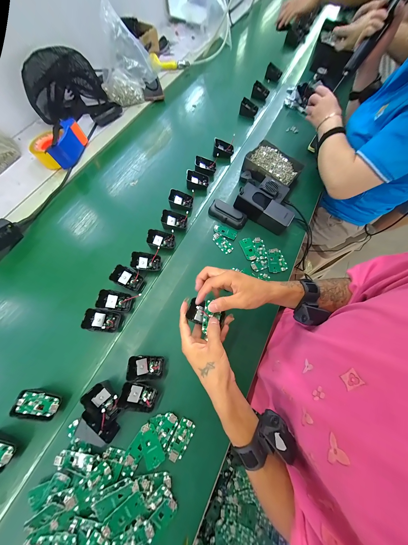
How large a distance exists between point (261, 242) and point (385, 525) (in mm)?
456

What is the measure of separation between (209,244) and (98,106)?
27.32 inches

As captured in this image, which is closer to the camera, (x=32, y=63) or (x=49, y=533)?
(x=49, y=533)

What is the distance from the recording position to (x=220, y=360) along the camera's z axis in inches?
10.87

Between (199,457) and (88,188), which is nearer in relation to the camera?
(199,457)

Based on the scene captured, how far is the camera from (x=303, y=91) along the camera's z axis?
0.710m

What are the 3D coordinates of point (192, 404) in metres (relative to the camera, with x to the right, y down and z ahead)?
(-0.022, 0.266, 0.363)

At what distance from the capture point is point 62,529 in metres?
0.285

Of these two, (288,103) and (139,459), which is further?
(288,103)

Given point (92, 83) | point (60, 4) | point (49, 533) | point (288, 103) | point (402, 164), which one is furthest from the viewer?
point (60, 4)

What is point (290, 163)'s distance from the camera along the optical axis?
569 millimetres

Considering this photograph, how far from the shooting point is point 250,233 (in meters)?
0.512

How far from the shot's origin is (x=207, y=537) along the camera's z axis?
53.7cm

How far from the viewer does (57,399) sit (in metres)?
0.345

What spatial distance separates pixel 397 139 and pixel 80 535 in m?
0.954

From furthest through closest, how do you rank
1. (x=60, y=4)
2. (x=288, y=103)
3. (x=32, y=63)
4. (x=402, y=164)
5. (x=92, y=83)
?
1. (x=60, y=4)
2. (x=288, y=103)
3. (x=92, y=83)
4. (x=32, y=63)
5. (x=402, y=164)

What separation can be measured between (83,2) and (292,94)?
1091 mm

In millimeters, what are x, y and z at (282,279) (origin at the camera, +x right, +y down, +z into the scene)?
(204, 19, 469)

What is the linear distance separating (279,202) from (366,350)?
0.404m

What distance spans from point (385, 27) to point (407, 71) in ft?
0.451

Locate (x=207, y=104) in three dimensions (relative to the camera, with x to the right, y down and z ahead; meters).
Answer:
(0.016, -0.667, 0.719)

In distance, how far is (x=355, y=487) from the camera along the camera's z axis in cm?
16.5

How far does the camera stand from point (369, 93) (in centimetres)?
59.3
